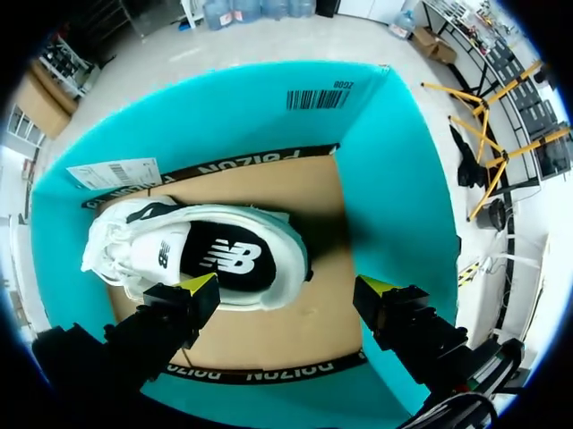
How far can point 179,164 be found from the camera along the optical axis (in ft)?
0.540

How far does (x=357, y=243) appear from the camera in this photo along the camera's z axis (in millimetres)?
193

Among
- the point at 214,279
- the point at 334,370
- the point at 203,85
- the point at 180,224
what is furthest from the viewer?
the point at 334,370

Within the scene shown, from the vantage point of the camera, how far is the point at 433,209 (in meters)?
0.079

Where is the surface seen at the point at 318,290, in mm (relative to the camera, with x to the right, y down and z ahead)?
(35, 93, 205)

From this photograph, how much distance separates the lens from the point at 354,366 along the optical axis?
0.168m

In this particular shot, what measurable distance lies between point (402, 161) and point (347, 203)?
0.110 meters

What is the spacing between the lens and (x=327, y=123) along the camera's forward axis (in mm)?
143

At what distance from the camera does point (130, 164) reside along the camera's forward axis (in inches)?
5.05

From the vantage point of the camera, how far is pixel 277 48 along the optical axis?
0.248 m

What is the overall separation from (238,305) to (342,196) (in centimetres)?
16.2

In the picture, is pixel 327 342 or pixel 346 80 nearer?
pixel 346 80

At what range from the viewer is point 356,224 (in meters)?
0.190

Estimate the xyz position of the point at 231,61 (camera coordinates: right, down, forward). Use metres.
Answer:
(-0.098, -0.261, 0.242)

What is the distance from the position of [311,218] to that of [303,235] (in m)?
0.021

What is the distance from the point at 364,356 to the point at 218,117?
306 millimetres

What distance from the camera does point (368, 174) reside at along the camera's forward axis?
0.484 ft

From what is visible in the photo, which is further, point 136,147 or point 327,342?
point 327,342

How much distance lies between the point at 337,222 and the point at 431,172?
143 millimetres

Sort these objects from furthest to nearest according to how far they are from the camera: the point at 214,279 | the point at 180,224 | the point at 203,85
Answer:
the point at 180,224 > the point at 214,279 > the point at 203,85

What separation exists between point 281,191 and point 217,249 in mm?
97

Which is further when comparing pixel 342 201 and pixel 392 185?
pixel 342 201

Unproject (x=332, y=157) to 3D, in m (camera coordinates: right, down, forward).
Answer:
(0.055, -0.065, 0.222)
